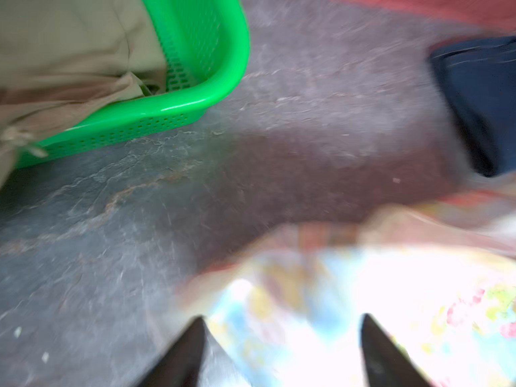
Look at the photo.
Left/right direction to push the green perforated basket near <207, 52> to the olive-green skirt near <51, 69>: left.
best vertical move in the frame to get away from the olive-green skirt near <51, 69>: down
